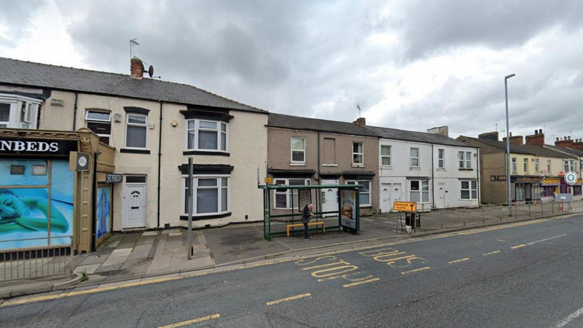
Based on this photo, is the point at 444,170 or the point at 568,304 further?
the point at 444,170

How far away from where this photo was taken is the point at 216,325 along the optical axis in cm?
427

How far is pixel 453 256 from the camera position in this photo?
822 cm

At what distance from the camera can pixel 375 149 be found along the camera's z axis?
19.1 meters

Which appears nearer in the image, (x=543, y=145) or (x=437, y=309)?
(x=437, y=309)

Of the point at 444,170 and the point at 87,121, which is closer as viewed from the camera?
the point at 87,121

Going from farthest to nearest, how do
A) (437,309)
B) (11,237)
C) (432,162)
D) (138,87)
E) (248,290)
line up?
1. (432,162)
2. (138,87)
3. (11,237)
4. (248,290)
5. (437,309)

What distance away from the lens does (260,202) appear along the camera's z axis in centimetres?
1467

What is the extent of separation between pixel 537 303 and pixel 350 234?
22.5 feet

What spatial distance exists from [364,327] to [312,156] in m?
12.9

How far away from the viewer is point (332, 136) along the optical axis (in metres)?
17.5

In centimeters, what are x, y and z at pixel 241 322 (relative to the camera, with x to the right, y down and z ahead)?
(-90, 285, 435)

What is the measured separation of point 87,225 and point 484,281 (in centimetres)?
1245

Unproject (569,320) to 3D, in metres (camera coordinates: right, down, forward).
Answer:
(5.05, 2.83, 4.38)

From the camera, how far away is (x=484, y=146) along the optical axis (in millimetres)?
27297

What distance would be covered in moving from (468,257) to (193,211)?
1203 cm

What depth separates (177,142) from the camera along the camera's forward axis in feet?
42.8

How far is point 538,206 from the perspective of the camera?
81.2 feet

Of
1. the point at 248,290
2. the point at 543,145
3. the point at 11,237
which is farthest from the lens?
the point at 543,145

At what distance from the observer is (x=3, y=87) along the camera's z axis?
1014cm

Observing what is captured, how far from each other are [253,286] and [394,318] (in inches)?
125

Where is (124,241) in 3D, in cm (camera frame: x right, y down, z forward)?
(-701, 325, 1014)

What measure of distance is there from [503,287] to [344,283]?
3727mm
